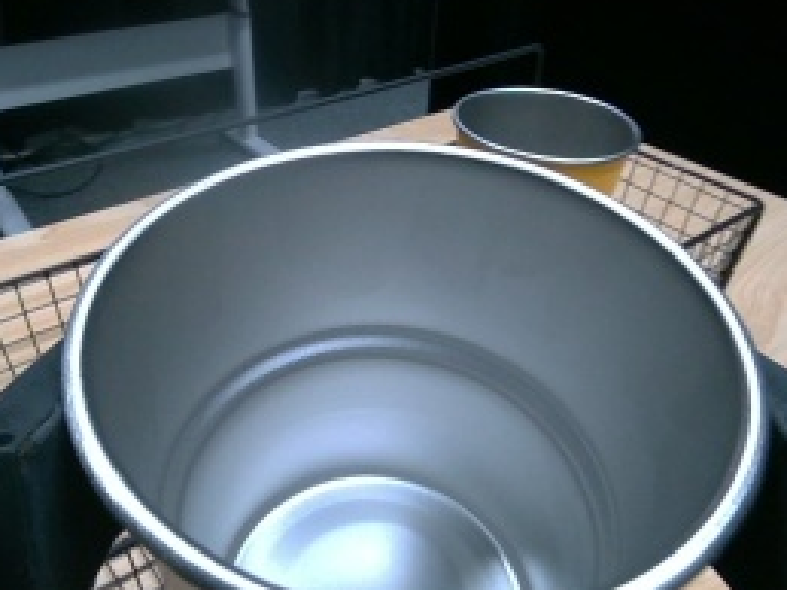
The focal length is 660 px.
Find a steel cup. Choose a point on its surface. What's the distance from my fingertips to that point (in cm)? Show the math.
Where the fingertips would meet: pixel (381, 363), depth ≈ 11.4 cm
Steel cup: pixel (411, 412), depth ≈ 13.1 cm
Ahead = object depth - fingertip depth = 13.1 - 11.4 = 1.7 cm
Right of the fingertips ≈ 0.8 cm
Down from the fingertips ≈ 1.1 cm
Straight-line distance = √(ahead² + right² + down²) = √(1.7² + 0.8² + 1.1²) = 2.2 cm
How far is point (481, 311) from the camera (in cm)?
10.4
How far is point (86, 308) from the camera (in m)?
0.07
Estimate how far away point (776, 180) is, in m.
0.96
